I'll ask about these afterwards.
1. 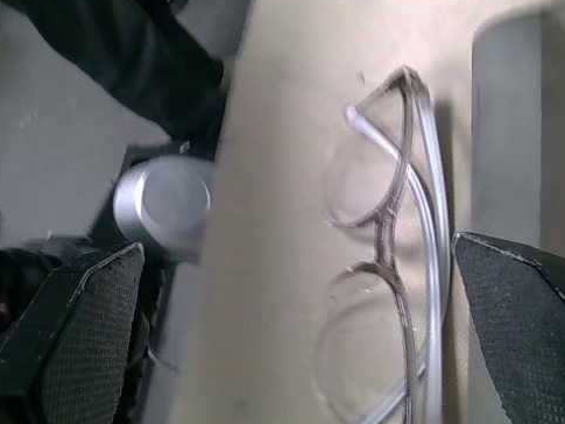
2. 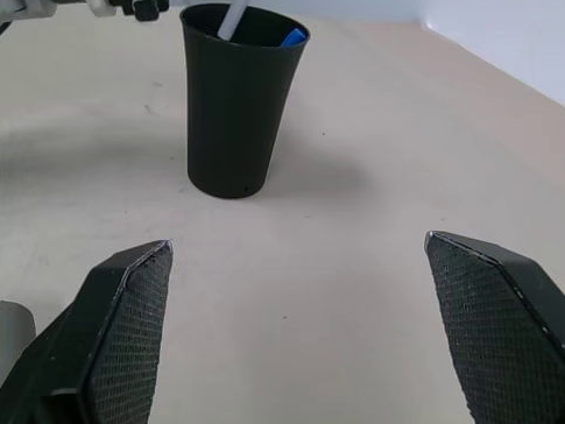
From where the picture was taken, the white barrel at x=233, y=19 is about 270mm away.
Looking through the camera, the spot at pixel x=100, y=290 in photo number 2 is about 71mm away.
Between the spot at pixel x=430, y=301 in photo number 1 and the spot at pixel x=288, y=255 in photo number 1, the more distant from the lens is the spot at pixel x=288, y=255 in photo number 1.
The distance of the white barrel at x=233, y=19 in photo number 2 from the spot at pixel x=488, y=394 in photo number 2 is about 247mm.
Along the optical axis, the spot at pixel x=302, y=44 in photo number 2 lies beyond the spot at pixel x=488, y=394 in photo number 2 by 172mm.
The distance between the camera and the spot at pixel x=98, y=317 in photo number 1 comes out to 73mm.
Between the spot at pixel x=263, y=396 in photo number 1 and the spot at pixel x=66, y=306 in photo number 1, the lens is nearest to the spot at pixel x=66, y=306 in photo number 1.
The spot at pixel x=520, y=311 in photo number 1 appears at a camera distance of 80mm.
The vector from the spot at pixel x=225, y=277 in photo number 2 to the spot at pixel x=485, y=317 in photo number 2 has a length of 183mm.
